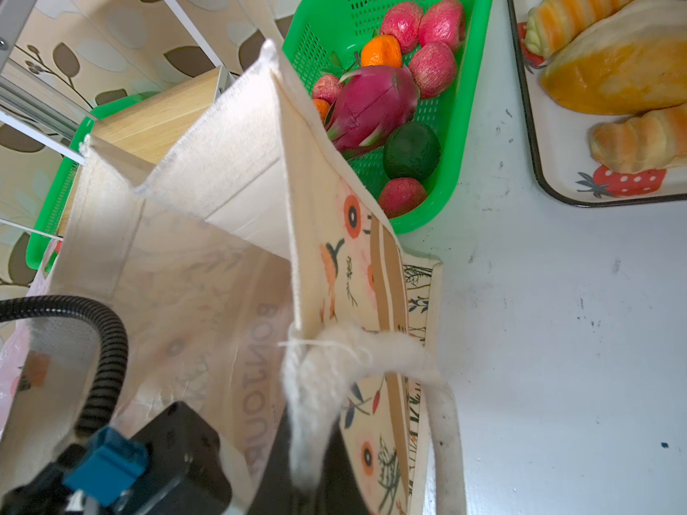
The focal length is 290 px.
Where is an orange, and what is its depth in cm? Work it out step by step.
Position in the image: (381, 50)
Edge pixels: (363, 50), (400, 51)
Size in the image = √((400 - 363)² + (51 - 50)²) = 37 px
True size ≈ 5.2 cm
Distance from the camera = focal length × true size / size in the image = 290 × 5.2 / 37 = 40.8 cm
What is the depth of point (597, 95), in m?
0.289
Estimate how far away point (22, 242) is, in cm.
65.6
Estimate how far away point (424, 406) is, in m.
0.292
